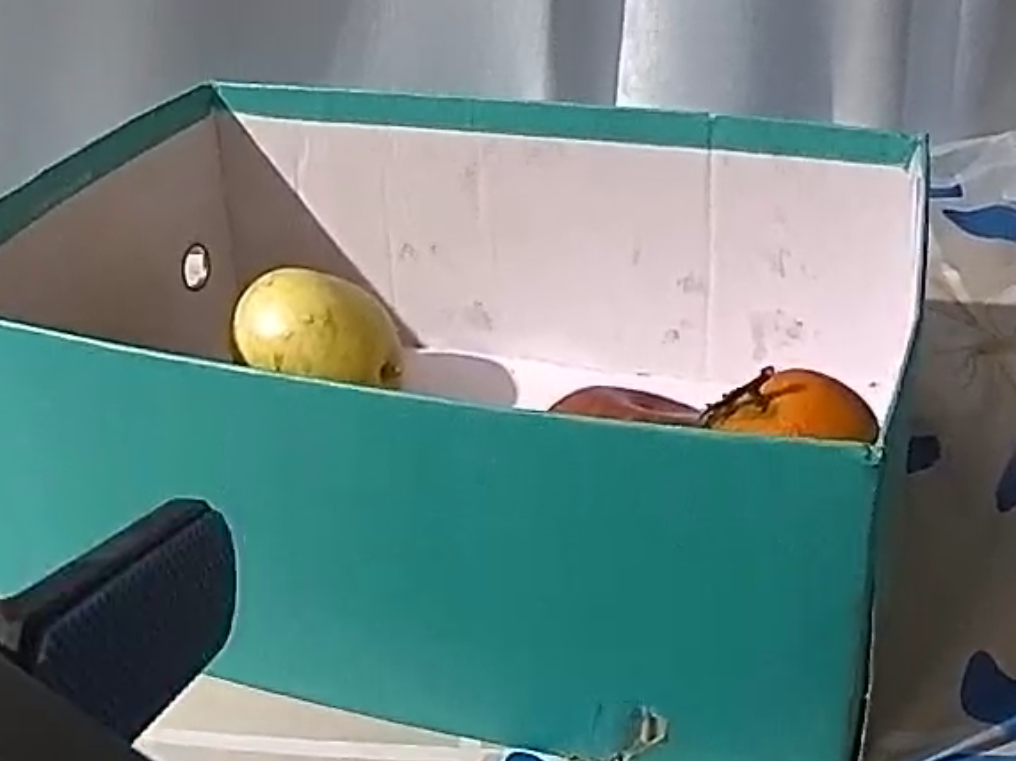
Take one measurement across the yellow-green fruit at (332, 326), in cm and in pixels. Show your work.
Real size ~ 5.8 cm
Endpoints: (235, 312), (397, 336)
Size in pixels = sqrt((397 - 235)**2 + (336 - 312)**2) = 164 px
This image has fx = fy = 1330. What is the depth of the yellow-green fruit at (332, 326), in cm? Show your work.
Depth = focal length * real size / size in pixels = 1330 * 5.8 / 164 = 47.0 cm
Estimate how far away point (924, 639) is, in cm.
36.7
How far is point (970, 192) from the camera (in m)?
0.69
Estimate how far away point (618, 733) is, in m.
0.32
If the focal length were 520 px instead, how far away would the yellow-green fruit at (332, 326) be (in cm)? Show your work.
Depth = focal length * real size / size in pixels = 520 * 5.8 / 164 = 18.4 cm
